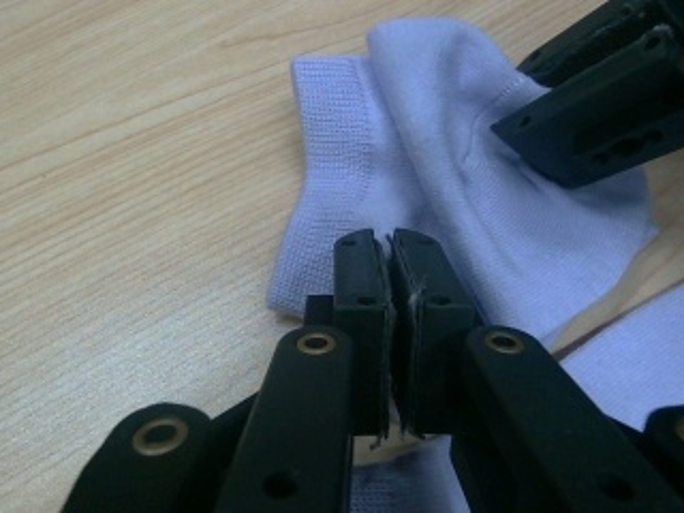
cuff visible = Yes
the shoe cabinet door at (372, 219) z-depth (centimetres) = No shoe cabinet door in view
